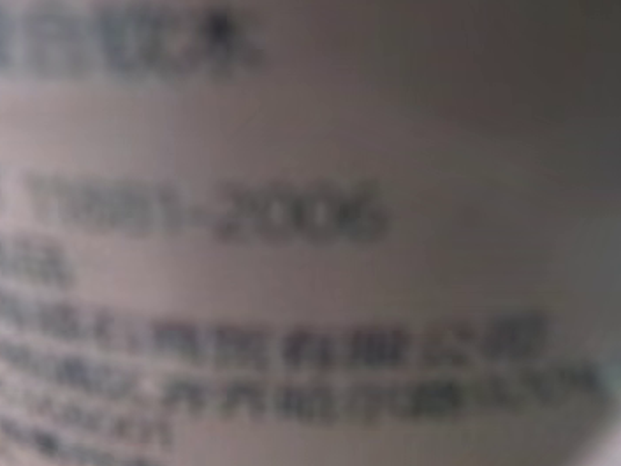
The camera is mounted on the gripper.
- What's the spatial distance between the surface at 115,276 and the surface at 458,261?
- Around 32 mm.
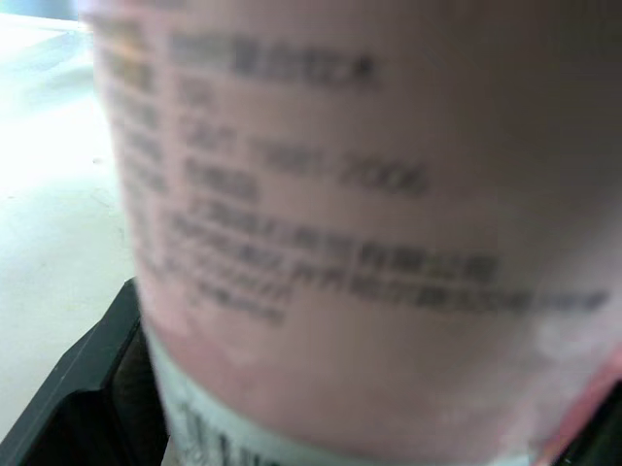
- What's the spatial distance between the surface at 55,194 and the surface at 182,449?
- Around 126 mm.
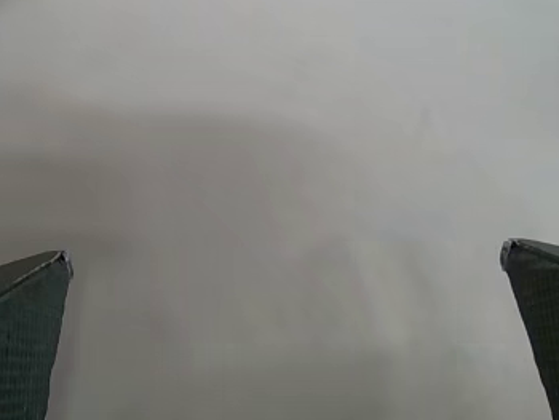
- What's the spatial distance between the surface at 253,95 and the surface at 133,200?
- Around 51 mm.
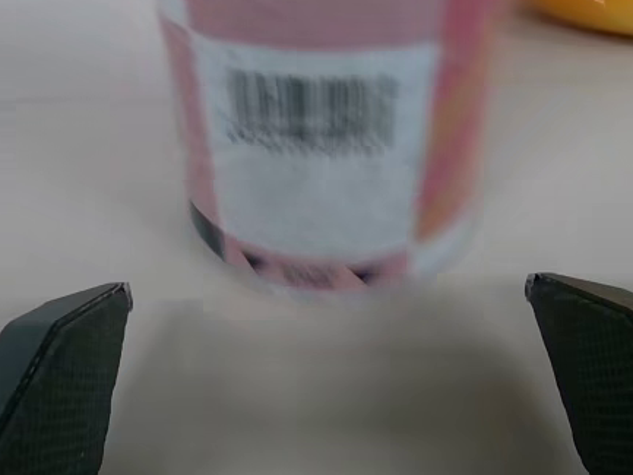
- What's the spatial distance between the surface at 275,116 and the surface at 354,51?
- Around 17 mm.
